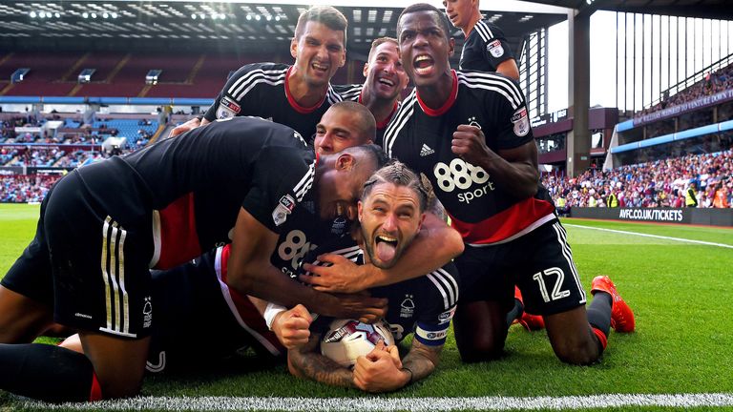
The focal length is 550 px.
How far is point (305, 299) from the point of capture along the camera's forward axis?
8.66ft

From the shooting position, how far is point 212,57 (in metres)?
52.4

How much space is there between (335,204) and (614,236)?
41.6 ft

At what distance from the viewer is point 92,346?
96.0 inches

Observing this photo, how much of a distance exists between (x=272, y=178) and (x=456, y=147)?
1083 millimetres

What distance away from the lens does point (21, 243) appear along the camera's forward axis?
10203 millimetres

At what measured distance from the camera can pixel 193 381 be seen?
2777 millimetres

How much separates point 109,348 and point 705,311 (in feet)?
15.5

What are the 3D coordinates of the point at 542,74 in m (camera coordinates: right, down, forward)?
(15.78, -11.76, 49.03)

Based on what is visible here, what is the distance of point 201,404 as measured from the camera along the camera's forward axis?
2.40m

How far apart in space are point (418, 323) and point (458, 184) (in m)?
0.94

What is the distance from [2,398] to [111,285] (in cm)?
71

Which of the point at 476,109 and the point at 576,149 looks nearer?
the point at 476,109

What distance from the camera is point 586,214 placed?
2588cm

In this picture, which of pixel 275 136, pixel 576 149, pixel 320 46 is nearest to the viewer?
pixel 275 136

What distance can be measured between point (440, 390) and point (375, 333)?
0.42 metres

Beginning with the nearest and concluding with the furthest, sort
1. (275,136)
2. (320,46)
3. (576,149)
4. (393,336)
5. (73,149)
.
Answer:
(275,136) → (393,336) → (320,46) → (576,149) → (73,149)

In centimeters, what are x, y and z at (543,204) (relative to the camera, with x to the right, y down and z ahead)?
(113, -1, 348)

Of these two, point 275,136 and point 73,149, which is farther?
point 73,149

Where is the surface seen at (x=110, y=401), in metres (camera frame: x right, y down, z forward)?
(-1.14, 0.87, 2.44)

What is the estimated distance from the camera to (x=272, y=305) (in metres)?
2.64

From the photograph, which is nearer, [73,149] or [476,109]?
[476,109]

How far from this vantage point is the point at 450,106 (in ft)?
11.1
